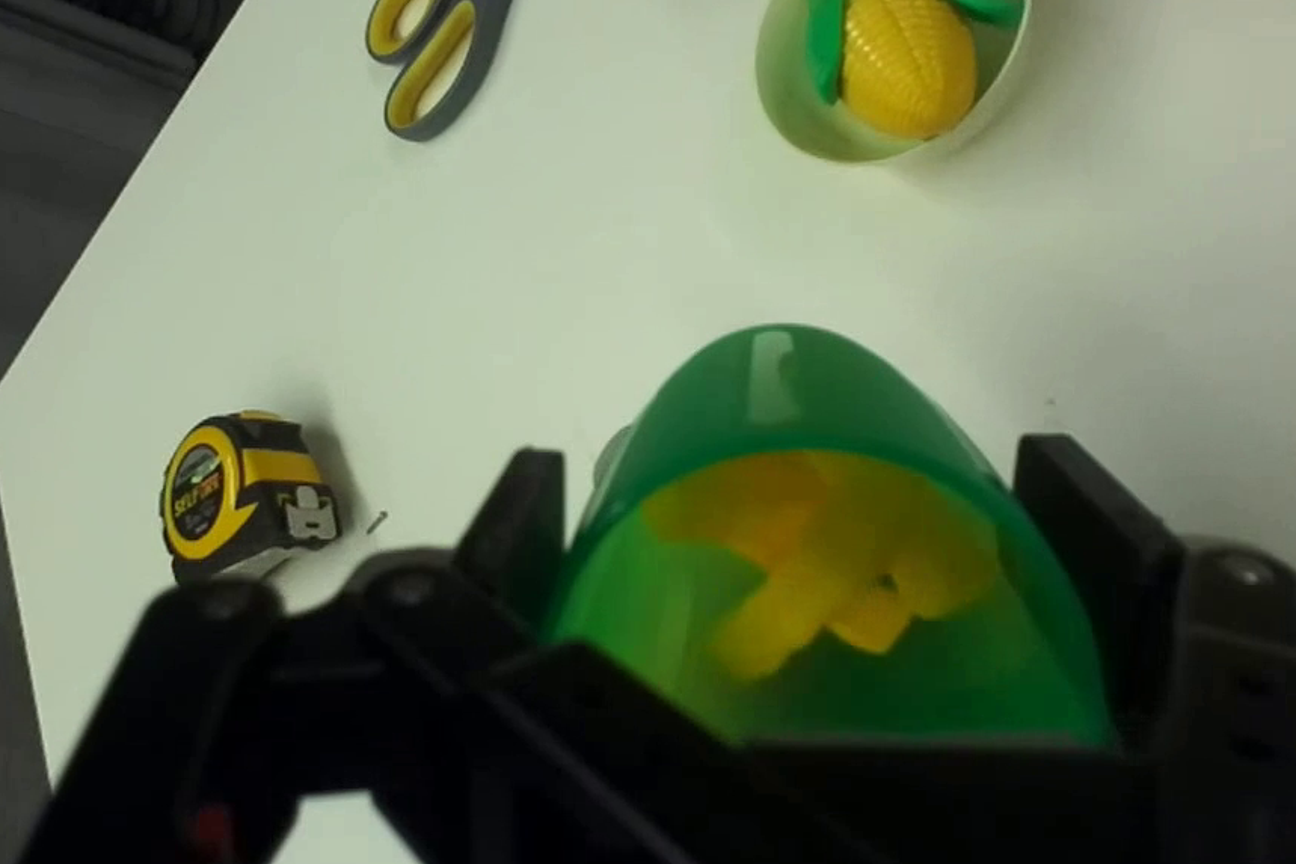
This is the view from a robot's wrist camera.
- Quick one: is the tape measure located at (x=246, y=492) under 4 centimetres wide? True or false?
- False
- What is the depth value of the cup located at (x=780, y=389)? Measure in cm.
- 15.5 centimetres
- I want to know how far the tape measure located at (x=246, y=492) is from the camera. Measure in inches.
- 17.9 inches
